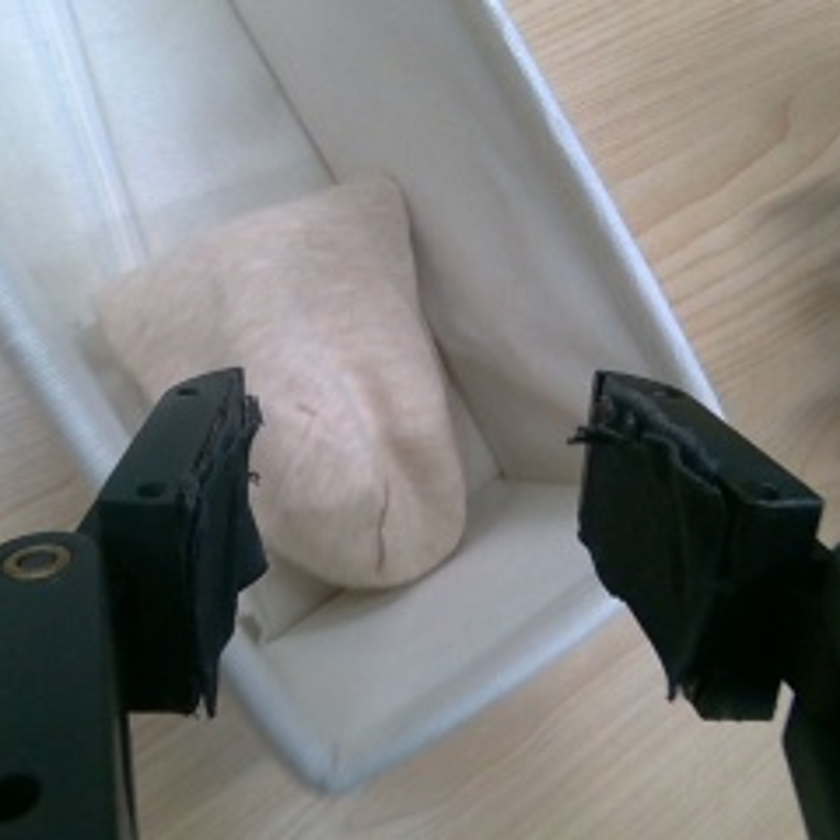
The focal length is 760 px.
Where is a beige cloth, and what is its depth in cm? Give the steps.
Pixel: (285, 299)
Edge pixels: (242, 222), (324, 580)
Size in pixels = √((324 - 242)² + (580 - 222)²) = 367 px
True size ≈ 9.1 cm
Distance = focal length · true size / size in pixels = 760 · 9.1 / 367 = 18.8 cm
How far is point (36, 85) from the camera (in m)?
0.209
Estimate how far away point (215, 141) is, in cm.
22.3
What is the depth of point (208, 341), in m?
0.178
